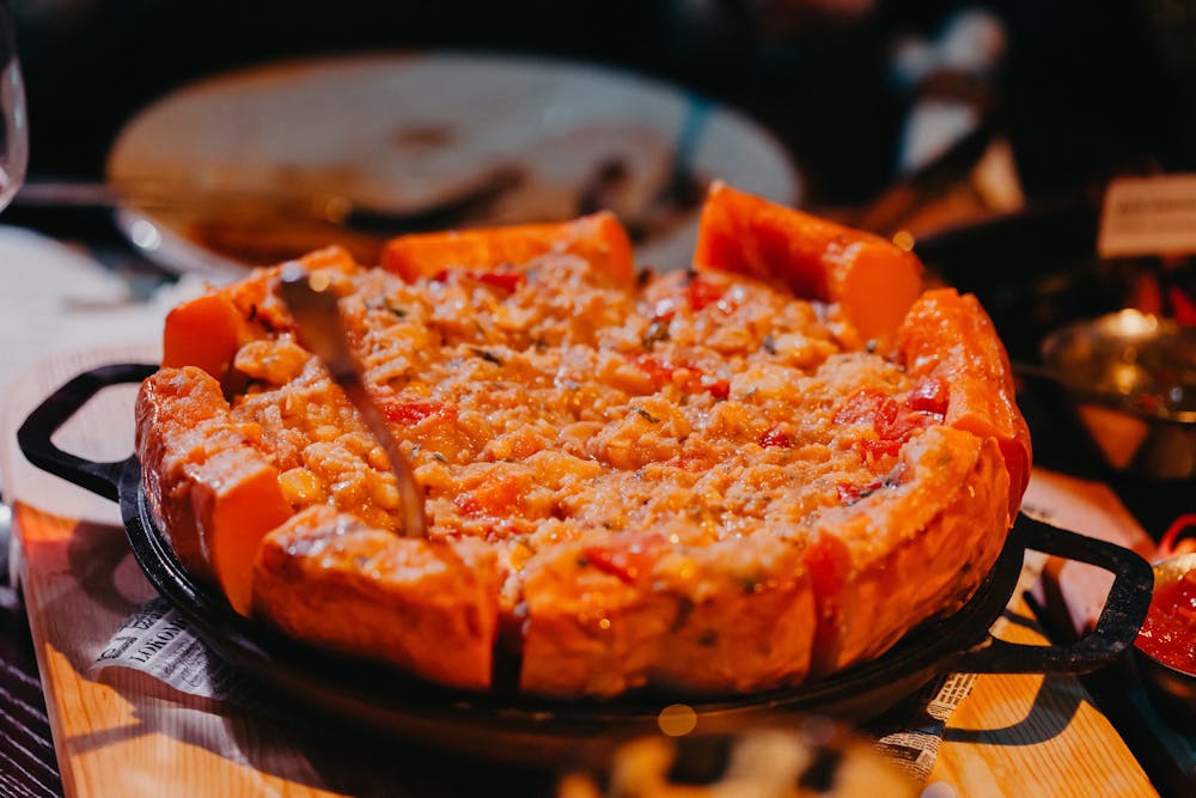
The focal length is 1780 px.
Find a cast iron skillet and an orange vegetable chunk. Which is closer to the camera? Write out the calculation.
Cast iron skillet: pixel (620, 716), depth ≈ 48.6 cm
Orange vegetable chunk: pixel (516, 247), depth ≈ 66.6 cm
Depths: 48.6 < 66.6
Closer: cast iron skillet
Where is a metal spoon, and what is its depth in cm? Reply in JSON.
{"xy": [348, 378], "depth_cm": 50.3}
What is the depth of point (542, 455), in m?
0.552
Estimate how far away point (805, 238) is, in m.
0.649
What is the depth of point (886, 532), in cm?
50.1
